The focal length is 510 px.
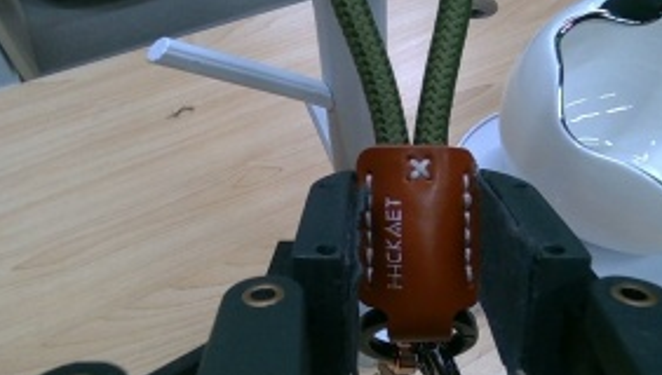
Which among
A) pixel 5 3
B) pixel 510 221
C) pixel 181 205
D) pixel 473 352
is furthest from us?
pixel 5 3

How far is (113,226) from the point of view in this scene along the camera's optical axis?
0.305 meters

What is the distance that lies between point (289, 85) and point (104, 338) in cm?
18.1

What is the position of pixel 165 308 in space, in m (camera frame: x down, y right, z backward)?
(0.062, -0.084, -0.266)

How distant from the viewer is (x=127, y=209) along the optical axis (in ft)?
1.025

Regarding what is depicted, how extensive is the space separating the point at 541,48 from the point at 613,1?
40 mm

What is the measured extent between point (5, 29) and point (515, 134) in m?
1.493

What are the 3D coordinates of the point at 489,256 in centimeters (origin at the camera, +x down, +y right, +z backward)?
(1.3, 2.9, -9.3)

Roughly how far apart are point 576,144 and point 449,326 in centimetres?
14.1

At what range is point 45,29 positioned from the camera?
5.932 ft

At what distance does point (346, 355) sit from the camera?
0.079 m

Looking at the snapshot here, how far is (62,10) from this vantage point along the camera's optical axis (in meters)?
1.886

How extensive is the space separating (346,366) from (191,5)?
198.8 cm

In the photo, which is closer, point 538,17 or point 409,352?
point 409,352

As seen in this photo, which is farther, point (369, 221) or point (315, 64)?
point (315, 64)

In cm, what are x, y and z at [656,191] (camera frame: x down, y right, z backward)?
(0.1, 12.8, -19.1)

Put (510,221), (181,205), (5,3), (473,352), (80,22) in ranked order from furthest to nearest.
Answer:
(80,22) > (5,3) > (181,205) > (473,352) > (510,221)

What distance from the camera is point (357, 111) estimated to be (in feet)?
0.508

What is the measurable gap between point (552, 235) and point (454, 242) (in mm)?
19

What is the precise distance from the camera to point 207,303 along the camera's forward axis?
0.266 m

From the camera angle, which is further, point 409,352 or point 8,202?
point 8,202

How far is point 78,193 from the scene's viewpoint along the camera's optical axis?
12.75 inches

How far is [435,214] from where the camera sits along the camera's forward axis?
92 mm
